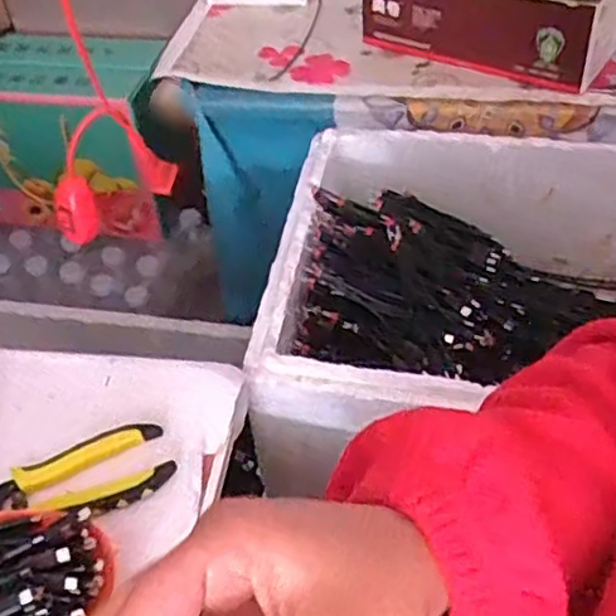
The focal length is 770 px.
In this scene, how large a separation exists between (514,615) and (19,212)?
103.1cm

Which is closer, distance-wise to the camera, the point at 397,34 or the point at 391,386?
the point at 391,386

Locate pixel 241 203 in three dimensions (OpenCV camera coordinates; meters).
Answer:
(-0.078, -0.122, 0.892)

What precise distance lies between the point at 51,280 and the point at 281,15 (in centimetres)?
49.0

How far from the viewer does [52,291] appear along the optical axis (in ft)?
3.53

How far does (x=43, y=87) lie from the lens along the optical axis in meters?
0.98

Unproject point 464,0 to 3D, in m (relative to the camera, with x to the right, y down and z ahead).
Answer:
(0.151, -0.298, 0.739)

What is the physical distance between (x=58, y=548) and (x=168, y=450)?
0.11 metres

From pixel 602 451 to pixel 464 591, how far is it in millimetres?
94

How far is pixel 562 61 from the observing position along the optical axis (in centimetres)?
75.0

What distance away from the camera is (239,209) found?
898 mm

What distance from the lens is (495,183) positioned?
0.81 meters

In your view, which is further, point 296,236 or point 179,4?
point 179,4

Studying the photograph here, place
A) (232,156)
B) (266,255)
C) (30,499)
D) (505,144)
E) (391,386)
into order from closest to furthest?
1. (30,499)
2. (391,386)
3. (505,144)
4. (232,156)
5. (266,255)

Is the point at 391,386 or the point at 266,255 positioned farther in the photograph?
the point at 266,255

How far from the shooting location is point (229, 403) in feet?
1.82

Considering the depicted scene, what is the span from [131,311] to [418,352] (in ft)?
1.68

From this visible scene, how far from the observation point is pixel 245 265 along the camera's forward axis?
37.23 inches

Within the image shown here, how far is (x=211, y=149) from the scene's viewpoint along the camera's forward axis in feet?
2.77

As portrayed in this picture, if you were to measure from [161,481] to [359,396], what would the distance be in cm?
16.1

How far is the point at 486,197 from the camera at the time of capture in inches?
32.50

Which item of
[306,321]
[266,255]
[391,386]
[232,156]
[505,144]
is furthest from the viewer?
[266,255]

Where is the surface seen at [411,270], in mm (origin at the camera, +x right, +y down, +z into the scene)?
(88, -32, 656)
